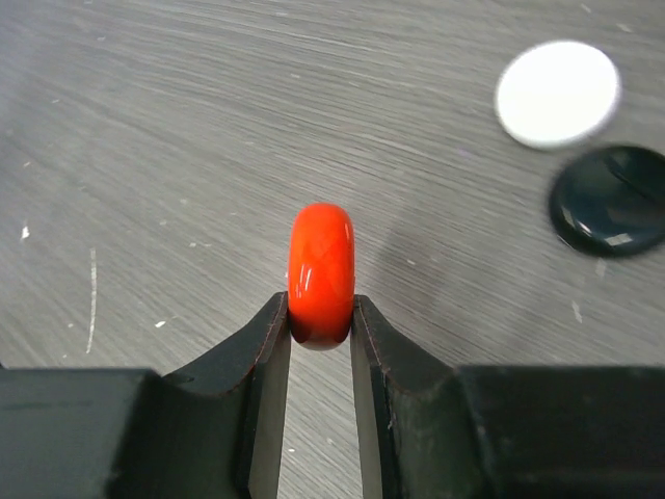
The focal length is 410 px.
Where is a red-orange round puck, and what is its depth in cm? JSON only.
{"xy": [322, 272], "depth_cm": 11.9}
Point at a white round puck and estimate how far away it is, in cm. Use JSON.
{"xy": [558, 93], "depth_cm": 18.1}
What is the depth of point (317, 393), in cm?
21.9
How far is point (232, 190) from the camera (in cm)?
27.0
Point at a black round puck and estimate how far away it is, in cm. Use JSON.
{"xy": [610, 200], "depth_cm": 16.2}
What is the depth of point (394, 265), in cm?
21.5
